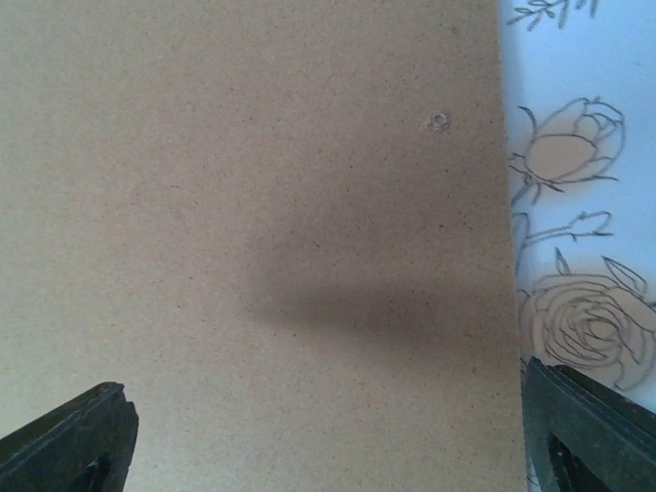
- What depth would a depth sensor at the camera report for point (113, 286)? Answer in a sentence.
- Point (113, 286) sits 16.2 cm from the camera.
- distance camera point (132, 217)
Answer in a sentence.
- The camera sees point (132, 217) at a depth of 15.5 cm.
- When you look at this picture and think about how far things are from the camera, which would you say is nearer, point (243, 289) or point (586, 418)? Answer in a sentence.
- Of point (586, 418) and point (243, 289), the one nearer the lens is point (586, 418).
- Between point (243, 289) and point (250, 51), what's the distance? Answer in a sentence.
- The straight-line distance between point (243, 289) and point (250, 51) is 6.9 cm.
